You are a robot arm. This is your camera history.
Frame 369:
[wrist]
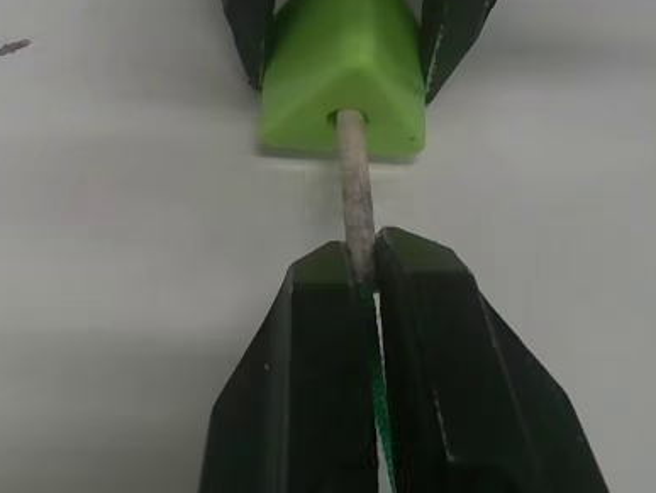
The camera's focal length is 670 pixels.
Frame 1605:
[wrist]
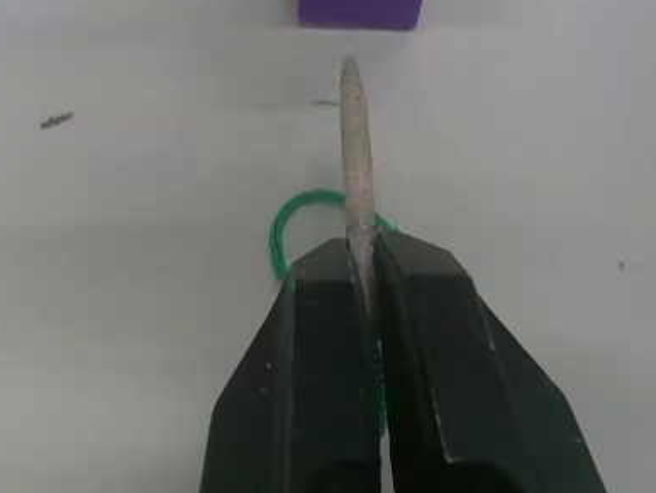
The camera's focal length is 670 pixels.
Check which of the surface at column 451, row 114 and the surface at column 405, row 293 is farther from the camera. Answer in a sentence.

Depth comparison of the surface at column 451, row 114 and the surface at column 405, row 293: the farther is the surface at column 451, row 114.

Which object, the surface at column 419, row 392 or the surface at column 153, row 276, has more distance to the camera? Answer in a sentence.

In terms of distance to the camera, between the surface at column 419, row 392 and the surface at column 153, row 276 the larger belongs to the surface at column 153, row 276.

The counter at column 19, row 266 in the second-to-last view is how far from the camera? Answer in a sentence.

Judging by eye, the counter at column 19, row 266 in the second-to-last view is 11.9 centimetres from the camera.

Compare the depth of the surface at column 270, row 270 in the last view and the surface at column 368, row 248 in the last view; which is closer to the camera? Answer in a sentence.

For the surface at column 270, row 270 in the last view versus the surface at column 368, row 248 in the last view, closer to the camera is the surface at column 368, row 248 in the last view.

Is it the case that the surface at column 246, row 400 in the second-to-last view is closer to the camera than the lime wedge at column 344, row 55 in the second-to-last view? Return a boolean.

true

